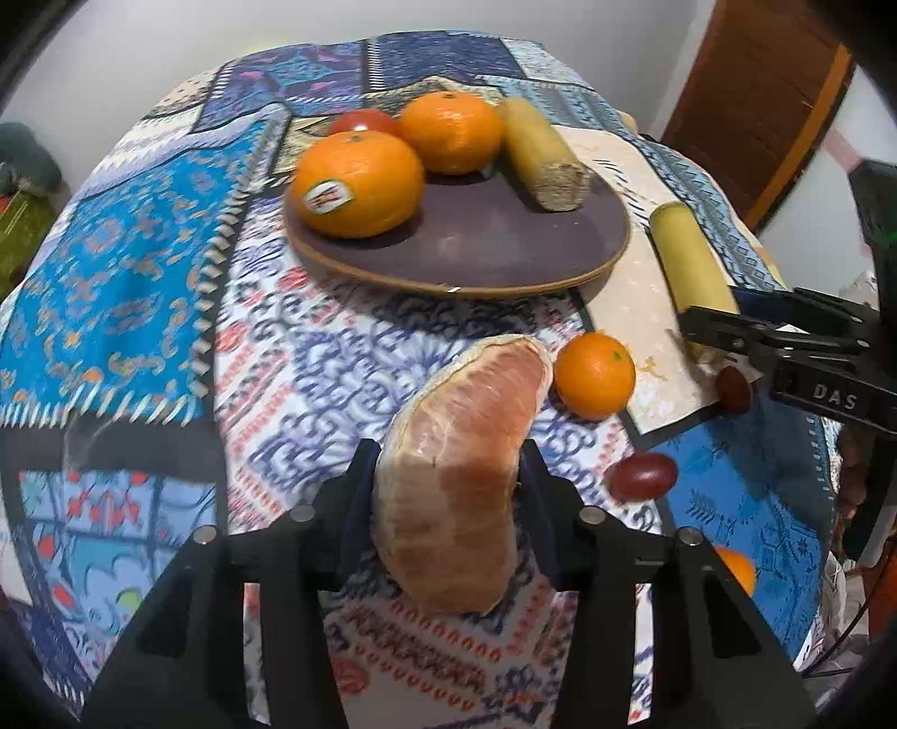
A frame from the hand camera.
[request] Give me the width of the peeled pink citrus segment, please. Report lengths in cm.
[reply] 4.1 cm.
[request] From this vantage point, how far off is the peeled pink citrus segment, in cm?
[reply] 9.5 cm.
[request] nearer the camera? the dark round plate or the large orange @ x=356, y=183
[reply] The large orange.
